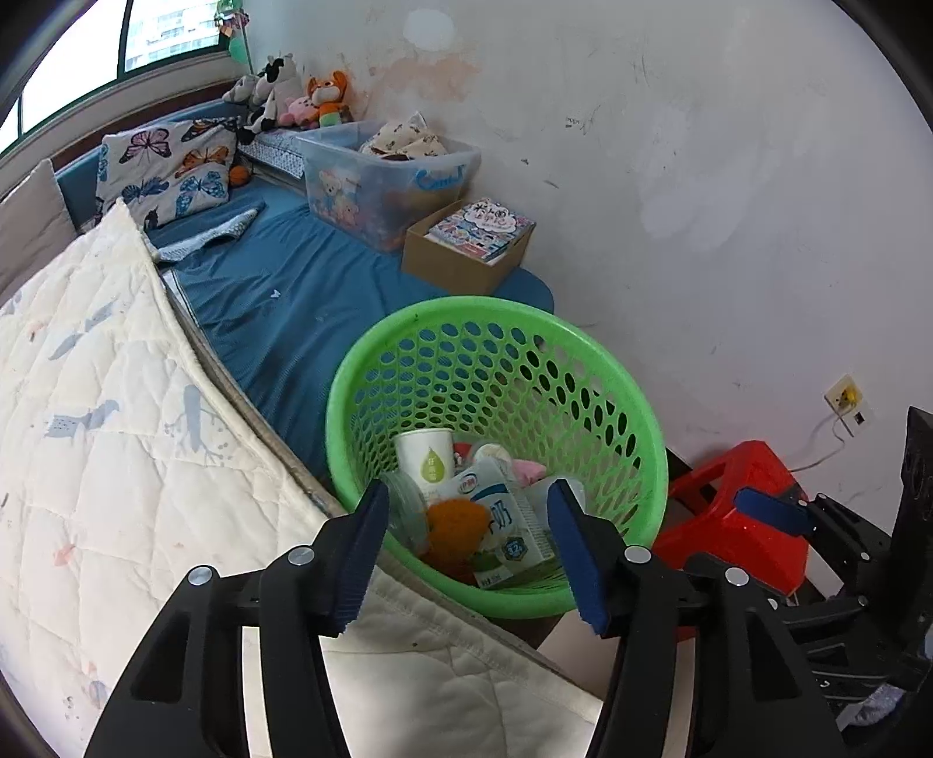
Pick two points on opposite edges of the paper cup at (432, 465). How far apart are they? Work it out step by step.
Physical size ~ 5.5 cm
Edge pixels: (399, 468), (454, 464)
Size in the image = sqrt((454 - 399)**2 + (468 - 464)**2) = 55 px
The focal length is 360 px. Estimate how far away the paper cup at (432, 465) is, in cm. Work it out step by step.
Depth = focal length * physical size / size in the image = 360 * 5.5 / 55 = 36.0 cm
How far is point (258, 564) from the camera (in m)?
0.13
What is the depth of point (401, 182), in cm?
67.2
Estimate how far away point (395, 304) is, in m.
0.71
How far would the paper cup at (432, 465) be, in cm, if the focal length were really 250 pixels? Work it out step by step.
Depth = focal length * physical size / size in the image = 250 * 5.5 / 55 = 25.0 cm
